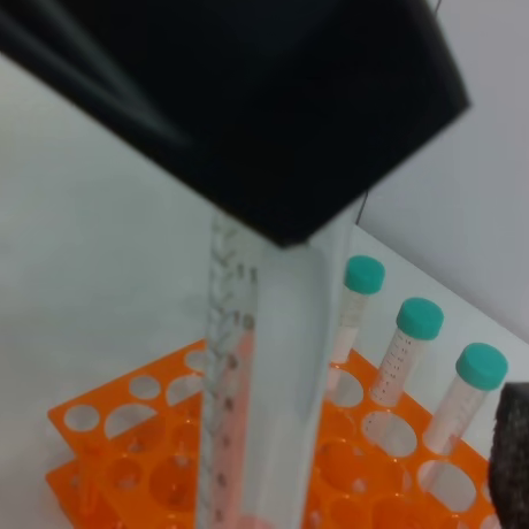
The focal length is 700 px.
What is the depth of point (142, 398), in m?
0.39
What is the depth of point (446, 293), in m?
0.54
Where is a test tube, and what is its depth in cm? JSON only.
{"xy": [480, 365], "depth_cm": 33.8}
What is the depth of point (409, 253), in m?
0.57
